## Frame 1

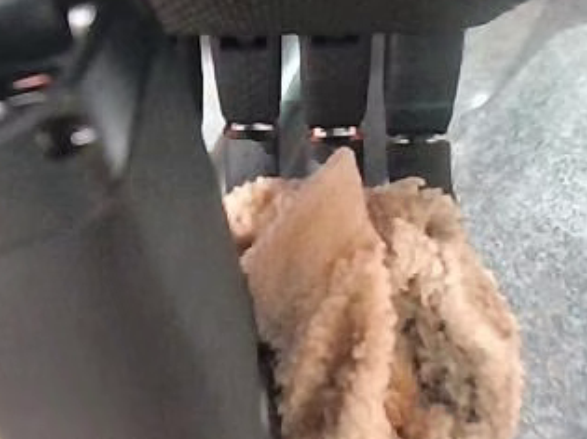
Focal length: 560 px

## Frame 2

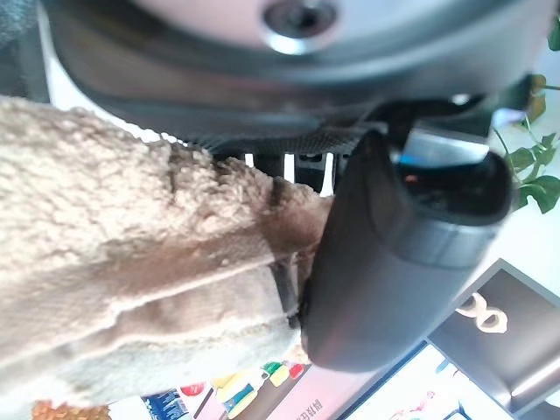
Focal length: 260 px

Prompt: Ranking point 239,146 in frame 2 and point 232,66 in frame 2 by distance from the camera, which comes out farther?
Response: That would be point 239,146 in frame 2.

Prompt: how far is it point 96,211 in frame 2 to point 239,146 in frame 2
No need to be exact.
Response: 0.05 metres or so.

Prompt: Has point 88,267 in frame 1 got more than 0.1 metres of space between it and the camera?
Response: no

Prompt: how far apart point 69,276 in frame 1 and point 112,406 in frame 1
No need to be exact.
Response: Estimated: 0.02 metres.

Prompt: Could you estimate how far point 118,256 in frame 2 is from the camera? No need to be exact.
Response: Its depth is about 0.09 metres.

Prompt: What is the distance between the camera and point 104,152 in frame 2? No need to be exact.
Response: 0.08 metres, roughly.

